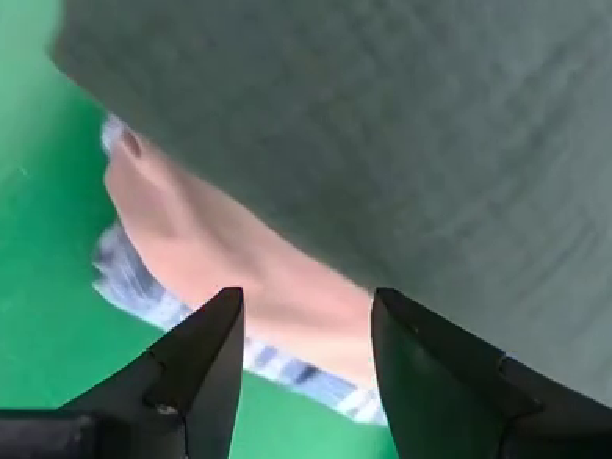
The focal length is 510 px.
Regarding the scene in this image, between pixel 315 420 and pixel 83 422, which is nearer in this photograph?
pixel 83 422

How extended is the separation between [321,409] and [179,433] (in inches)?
9.67

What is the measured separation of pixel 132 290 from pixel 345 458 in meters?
0.173

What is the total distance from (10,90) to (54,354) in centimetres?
11.7

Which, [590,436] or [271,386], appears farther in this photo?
[271,386]

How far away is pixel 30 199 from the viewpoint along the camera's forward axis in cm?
20.3

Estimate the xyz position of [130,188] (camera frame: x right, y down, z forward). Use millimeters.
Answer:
(-60, -14, 166)

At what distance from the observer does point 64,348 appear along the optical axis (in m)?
0.220

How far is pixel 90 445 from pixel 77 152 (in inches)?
7.85

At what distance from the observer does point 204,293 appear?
0.603 feet

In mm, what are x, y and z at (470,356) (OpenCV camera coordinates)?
(23, 18, 76)

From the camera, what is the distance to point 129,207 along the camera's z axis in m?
0.168

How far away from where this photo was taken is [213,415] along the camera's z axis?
0.073 meters

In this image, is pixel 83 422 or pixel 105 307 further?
pixel 105 307

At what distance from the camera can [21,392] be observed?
8.42 inches

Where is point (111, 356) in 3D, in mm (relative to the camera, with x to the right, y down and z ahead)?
(-92, 60, 230)

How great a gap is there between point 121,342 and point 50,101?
0.113 metres

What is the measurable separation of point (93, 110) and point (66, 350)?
4.27 inches

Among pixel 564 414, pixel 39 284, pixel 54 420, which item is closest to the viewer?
pixel 54 420

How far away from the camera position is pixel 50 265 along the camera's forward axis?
0.211 meters

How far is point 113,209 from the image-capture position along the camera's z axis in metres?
0.220

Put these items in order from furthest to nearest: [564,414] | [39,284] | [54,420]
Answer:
[39,284], [564,414], [54,420]

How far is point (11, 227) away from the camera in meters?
0.202
